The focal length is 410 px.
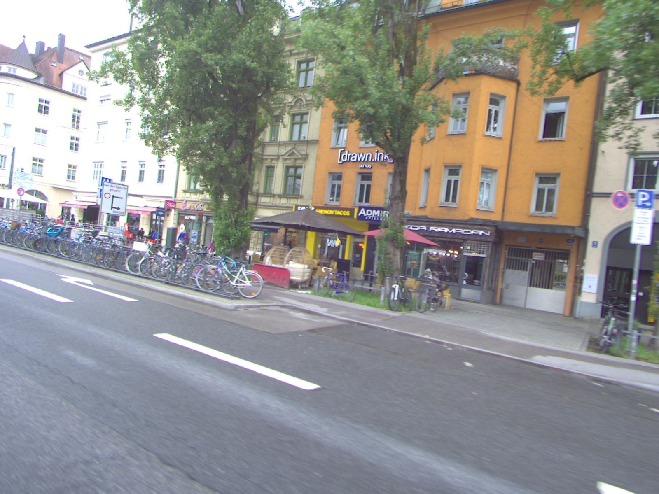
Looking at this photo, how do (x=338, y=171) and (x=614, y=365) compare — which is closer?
(x=614, y=365)

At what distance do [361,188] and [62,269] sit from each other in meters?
15.4

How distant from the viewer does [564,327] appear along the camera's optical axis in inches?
524

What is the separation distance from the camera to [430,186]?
19.6 metres

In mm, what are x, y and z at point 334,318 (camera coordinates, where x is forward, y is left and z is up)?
(10002, -132, -1704)

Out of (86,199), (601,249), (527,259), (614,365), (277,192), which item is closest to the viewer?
(614,365)

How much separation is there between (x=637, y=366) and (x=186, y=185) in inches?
1223

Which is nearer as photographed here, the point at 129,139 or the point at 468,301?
the point at 468,301

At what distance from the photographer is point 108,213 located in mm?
21882

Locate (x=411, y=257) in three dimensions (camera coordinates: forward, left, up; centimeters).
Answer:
(1992, -407, -48)

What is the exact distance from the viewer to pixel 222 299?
10.5 m

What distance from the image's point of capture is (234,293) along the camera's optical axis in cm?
1107

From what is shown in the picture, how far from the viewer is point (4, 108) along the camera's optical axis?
54531mm

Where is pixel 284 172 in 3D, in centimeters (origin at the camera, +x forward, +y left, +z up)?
(2690, 286, 469)

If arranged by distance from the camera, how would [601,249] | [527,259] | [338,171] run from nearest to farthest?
[601,249]
[527,259]
[338,171]

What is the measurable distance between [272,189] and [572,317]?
19.6 meters

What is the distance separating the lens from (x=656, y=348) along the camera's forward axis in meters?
9.47

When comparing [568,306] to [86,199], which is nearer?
[568,306]

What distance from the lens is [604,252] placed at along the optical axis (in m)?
16.2

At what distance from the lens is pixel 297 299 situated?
40.4 ft

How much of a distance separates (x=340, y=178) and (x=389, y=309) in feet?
53.6

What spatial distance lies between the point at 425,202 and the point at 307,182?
8330 mm

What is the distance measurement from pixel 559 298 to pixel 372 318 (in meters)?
11.6
